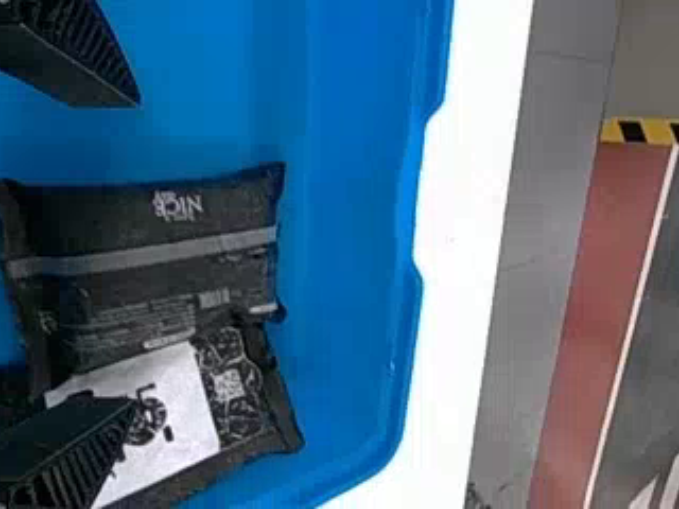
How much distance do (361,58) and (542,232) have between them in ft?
6.318

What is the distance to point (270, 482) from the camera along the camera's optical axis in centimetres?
24.2

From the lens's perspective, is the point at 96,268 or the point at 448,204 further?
the point at 448,204

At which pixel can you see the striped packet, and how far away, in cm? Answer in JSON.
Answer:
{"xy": [145, 266], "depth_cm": 20.8}

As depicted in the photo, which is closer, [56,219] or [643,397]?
[56,219]

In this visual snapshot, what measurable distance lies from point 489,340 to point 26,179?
1.940m

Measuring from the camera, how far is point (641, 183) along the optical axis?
2.499 meters

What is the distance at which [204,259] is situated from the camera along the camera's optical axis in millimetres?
225

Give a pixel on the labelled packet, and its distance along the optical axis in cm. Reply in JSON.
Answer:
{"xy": [240, 397], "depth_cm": 23.7}

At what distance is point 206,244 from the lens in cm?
22.5

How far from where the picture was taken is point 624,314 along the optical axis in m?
2.838

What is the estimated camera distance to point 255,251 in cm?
24.4

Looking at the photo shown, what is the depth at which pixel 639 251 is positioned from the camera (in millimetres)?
2720

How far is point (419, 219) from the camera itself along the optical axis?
343mm

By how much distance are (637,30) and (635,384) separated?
8.189ft

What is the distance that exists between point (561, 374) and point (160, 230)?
2.683 meters

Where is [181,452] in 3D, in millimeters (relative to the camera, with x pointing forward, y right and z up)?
(217, -76, -96)

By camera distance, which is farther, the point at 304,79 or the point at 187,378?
the point at 304,79

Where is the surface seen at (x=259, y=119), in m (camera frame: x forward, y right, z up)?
(0.247, -0.043, 0.073)
